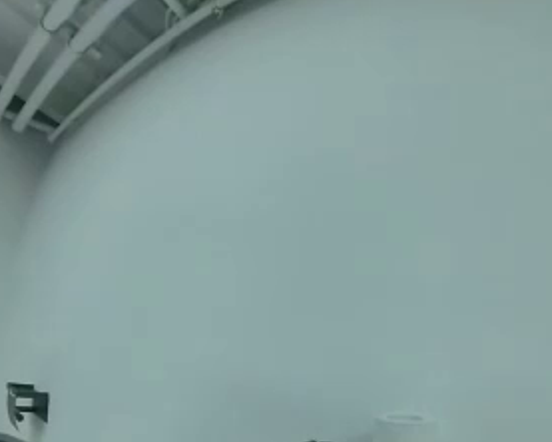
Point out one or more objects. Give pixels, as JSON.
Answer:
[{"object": "roll", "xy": [409, 437]}]

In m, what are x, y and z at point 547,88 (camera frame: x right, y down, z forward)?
(0.418, -0.246, 0.374)

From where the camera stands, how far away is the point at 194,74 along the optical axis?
42.08 inches

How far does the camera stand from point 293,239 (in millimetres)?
481

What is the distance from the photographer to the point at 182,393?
459 mm

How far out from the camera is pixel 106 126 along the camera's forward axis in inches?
55.56

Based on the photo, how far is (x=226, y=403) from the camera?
0.41 meters

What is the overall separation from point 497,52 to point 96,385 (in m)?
1.10

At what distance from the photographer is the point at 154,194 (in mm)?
803

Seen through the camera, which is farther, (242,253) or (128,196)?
(128,196)

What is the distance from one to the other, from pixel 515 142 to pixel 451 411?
38.3cm

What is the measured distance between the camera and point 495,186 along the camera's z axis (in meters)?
0.35

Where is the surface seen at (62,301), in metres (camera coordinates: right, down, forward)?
(-0.717, 0.228, 0.894)

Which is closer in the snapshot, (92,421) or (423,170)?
(423,170)

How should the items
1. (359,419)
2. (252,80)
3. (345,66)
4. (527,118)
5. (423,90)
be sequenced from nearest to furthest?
1. (359,419)
2. (527,118)
3. (423,90)
4. (345,66)
5. (252,80)

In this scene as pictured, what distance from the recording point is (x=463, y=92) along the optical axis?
45.1 centimetres

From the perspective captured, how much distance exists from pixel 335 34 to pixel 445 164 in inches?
20.28

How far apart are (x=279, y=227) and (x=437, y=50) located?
467mm
